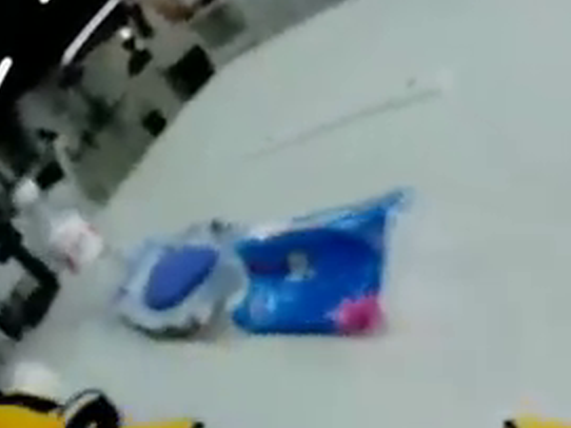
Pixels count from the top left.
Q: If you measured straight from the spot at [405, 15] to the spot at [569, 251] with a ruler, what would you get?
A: approximately 531 mm
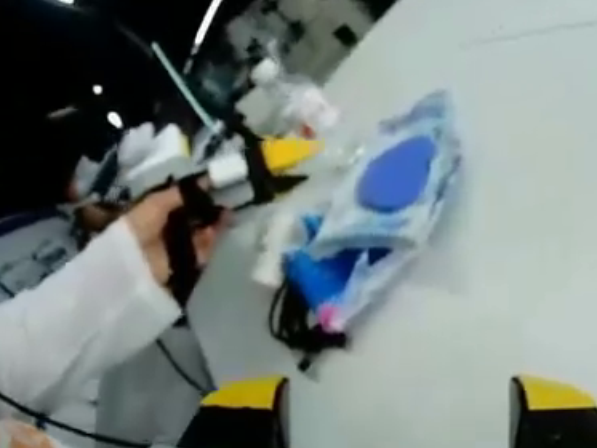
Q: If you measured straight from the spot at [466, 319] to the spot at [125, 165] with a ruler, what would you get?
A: approximately 329 mm
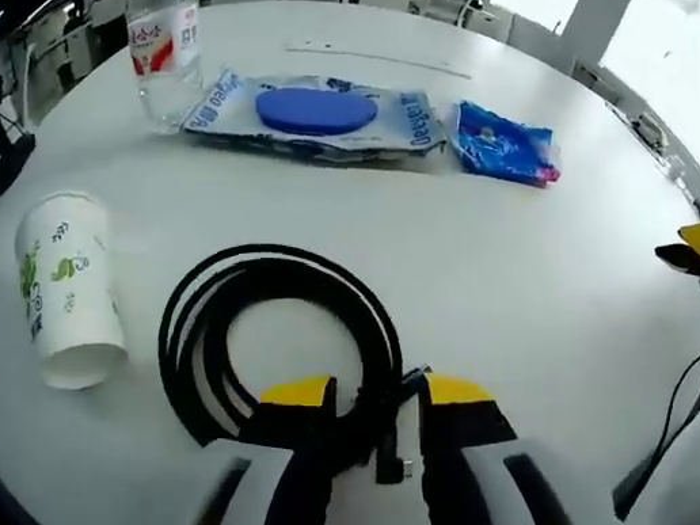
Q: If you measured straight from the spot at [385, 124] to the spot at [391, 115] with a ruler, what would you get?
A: approximately 14 mm
